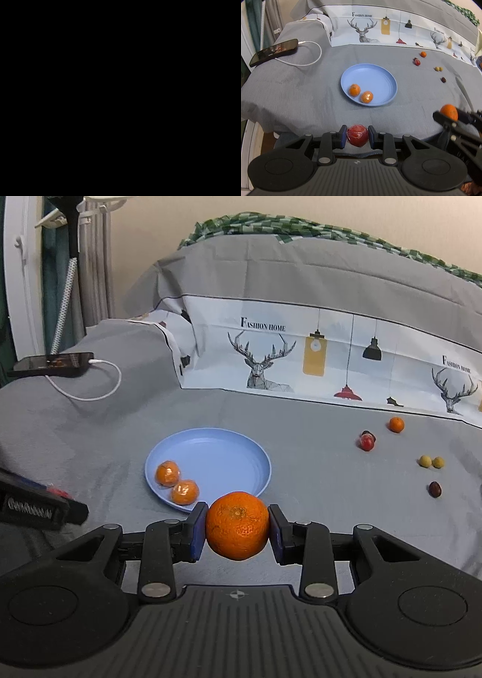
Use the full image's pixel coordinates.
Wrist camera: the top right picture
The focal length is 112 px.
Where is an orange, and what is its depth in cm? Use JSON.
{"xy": [449, 112], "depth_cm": 13.1}
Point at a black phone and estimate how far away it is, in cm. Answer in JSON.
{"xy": [274, 51], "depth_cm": 23.3}
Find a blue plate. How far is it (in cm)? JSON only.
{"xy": [373, 77], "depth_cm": 42.8}
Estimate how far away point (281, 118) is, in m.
0.19
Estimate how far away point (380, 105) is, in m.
0.36
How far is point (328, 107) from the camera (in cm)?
31.6
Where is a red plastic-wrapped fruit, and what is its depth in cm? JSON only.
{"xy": [357, 137], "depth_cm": 12.7}
